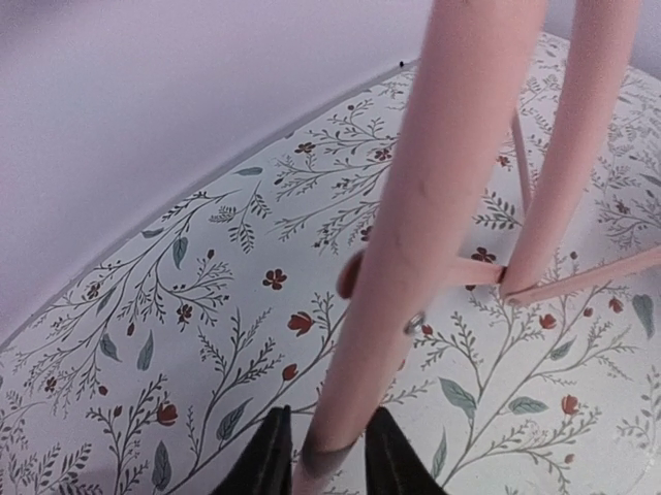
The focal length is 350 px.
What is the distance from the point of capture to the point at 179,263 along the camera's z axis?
26.6 centimetres

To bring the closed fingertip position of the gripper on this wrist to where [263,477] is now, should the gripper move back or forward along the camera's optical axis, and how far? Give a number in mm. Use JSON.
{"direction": "back", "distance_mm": 29}

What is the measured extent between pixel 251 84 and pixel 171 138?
9.8 cm

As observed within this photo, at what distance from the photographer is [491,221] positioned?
0.773 ft

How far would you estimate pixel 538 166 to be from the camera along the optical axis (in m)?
0.261

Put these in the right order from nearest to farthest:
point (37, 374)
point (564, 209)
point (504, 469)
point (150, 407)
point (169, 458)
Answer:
point (564, 209), point (504, 469), point (169, 458), point (150, 407), point (37, 374)

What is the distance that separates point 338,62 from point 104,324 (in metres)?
0.366

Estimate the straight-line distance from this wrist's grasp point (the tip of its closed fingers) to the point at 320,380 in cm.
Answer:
9.9

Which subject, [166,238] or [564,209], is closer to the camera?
[564,209]

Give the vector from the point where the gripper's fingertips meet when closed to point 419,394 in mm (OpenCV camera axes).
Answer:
(49, 30, 80)

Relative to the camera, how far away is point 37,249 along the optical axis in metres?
0.259

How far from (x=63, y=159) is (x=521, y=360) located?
37.4 cm

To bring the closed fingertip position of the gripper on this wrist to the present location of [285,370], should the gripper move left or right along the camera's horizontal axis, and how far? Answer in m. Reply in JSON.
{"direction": "left", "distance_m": 0.025}

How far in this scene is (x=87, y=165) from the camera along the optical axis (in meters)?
0.261

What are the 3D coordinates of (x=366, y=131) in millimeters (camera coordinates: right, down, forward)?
(37, -108, 328)

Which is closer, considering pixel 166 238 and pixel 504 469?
pixel 504 469

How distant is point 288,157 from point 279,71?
0.336 feet

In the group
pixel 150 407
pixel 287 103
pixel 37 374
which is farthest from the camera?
pixel 287 103

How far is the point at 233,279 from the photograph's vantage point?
246 mm

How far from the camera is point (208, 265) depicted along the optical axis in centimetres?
25.9

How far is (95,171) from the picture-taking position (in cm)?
26.9

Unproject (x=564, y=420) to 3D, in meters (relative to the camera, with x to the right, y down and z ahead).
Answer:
(0.128, 0.096, 0.144)

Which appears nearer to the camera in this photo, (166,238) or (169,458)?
(169,458)

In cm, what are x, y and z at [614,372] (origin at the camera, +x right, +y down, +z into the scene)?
(16.9, 7.7, 15.0)

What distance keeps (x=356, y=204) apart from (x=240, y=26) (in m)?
0.207

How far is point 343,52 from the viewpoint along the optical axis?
0.375 metres

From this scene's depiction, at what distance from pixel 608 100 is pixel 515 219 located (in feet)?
0.551
